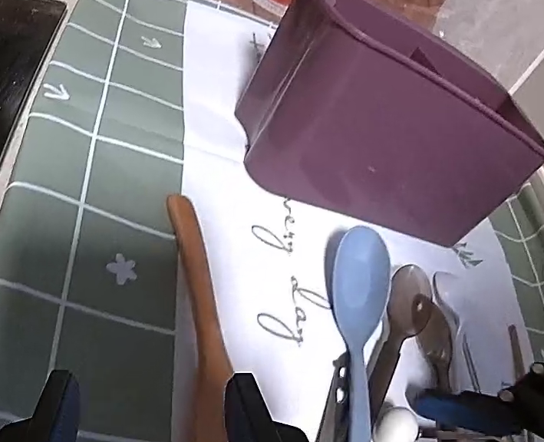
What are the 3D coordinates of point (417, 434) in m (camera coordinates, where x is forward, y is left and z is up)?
(0.210, -0.077, -0.101)

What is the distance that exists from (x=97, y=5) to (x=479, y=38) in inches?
14.87

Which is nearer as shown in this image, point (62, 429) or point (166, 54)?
point (62, 429)

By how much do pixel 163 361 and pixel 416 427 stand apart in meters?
0.13

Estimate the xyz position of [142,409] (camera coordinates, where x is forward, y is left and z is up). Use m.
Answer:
(0.159, 0.046, -0.070)

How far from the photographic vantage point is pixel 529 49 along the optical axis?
17.80 inches

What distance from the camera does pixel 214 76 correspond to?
31.7 cm

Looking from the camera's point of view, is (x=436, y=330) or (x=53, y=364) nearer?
(x=53, y=364)

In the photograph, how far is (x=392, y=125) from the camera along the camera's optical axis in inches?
9.33

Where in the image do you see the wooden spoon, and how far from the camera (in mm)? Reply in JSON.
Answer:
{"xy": [208, 354], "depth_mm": 185}

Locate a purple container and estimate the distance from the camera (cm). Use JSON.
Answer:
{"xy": [385, 141], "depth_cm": 24.5}

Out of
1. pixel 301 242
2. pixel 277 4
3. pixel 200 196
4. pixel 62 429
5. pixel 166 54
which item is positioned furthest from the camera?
pixel 277 4

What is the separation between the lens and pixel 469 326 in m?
0.30

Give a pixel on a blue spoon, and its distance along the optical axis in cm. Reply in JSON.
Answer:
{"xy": [357, 293], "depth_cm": 24.4}

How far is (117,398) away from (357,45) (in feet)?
0.58

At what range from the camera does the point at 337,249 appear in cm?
24.9

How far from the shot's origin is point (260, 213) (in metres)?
0.25

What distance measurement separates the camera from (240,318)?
0.683 feet

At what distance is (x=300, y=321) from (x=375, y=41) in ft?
0.44

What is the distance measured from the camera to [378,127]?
0.778ft
